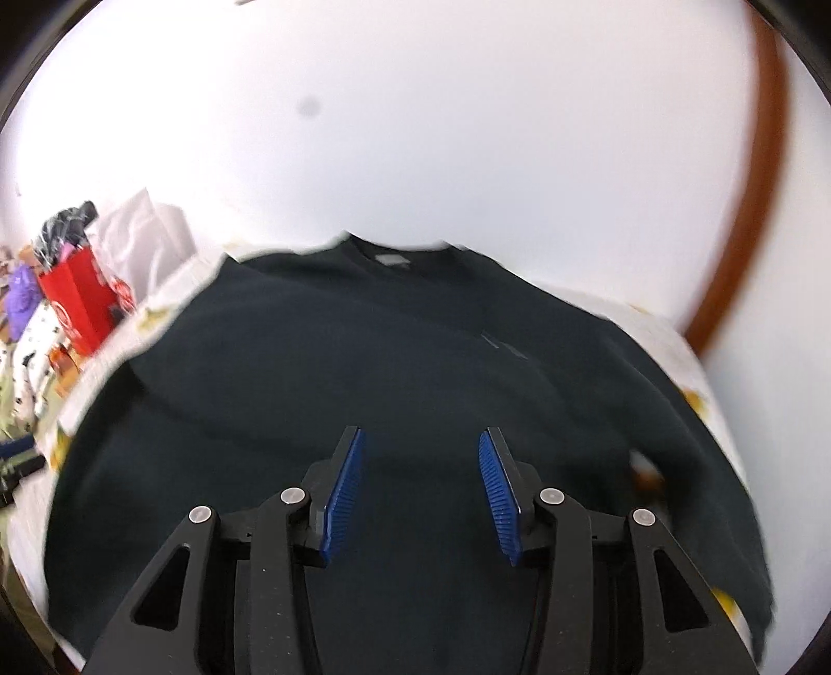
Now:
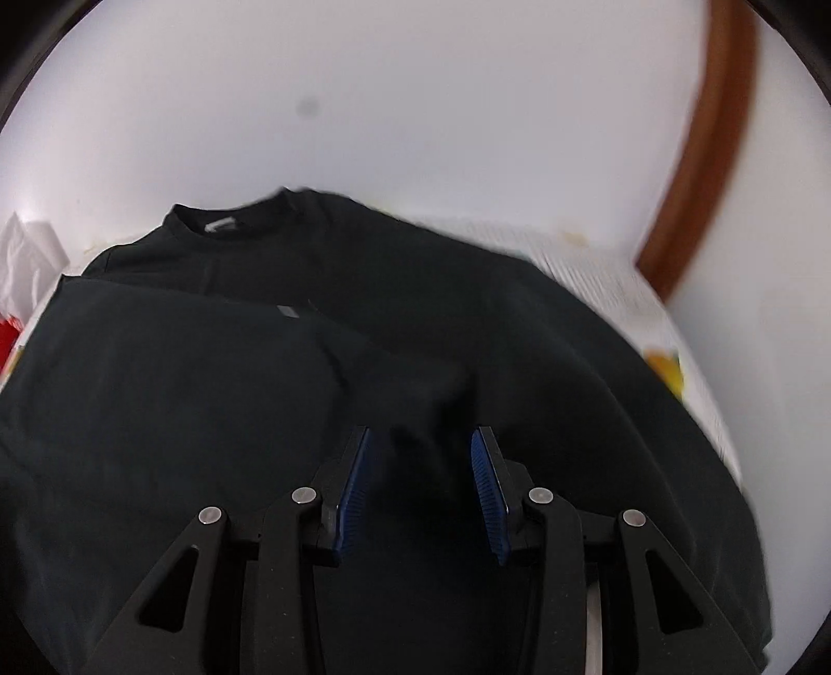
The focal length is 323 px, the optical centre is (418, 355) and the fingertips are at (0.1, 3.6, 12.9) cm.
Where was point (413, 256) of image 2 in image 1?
[542, 313]
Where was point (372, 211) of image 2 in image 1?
[514, 275]
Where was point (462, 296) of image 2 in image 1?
[574, 343]
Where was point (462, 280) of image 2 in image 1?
[573, 333]
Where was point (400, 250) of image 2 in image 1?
[532, 308]
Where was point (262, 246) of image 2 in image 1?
[430, 285]
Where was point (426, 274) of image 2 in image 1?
[551, 327]
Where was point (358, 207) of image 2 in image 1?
[500, 270]
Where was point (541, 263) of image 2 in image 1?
[621, 325]
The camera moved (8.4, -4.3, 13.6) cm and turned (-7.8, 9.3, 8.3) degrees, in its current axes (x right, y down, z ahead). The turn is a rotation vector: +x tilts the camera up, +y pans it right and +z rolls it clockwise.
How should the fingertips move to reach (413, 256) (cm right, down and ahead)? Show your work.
Match in image 1: (542, 313)
Lens distortion: too large to triangulate
Depth ≈ 27.8 cm
Right of the camera ≈ -0.5 cm
Down from the camera ≈ -8.9 cm
From the fingertips = (right, down, depth) − fingertips = (-0.5, -8.9, 27.8) − (0.1, 3.6, 12.9) = (-0.6, -12.5, 14.9) cm
Between the fingers? no
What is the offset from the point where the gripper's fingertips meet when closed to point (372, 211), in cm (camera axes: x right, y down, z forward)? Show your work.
Match in image 1: (514, 275)
Lens distortion: too large to triangulate
Depth ≈ 31.1 cm
Right of the camera ≈ -4.9 cm
Down from the camera ≈ -15.1 cm
From the fingertips = (right, down, depth) − fingertips = (-4.9, -15.1, 31.1) − (0.1, 3.6, 12.9) = (-5.0, -18.7, 18.2) cm
Between the fingers? no
